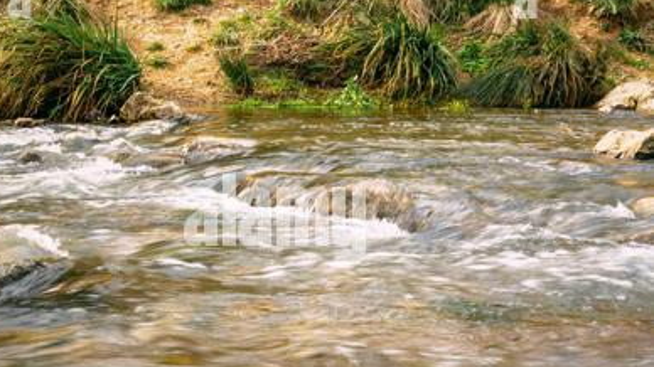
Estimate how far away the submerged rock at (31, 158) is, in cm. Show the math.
Endpoints: (17, 159), (42, 158)
Physical size ≈ 24.0 cm
Apparent size = √((42 - 17)² + (159 - 158)²) = 25 px
Focal length ≈ 870 px
Depth = focal length · physical size / apparent size = 870 · 24.0 / 25 = 835.2 cm
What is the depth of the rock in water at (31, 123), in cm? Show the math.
Endpoints: (13, 122), (46, 122)
Physical size ≈ 39.1 cm
Apparent size = 46 - 13 = 33 px
Depth = focal length · physical size / apparent size = 870 · 39.1 / 33 = 1030.8 cm
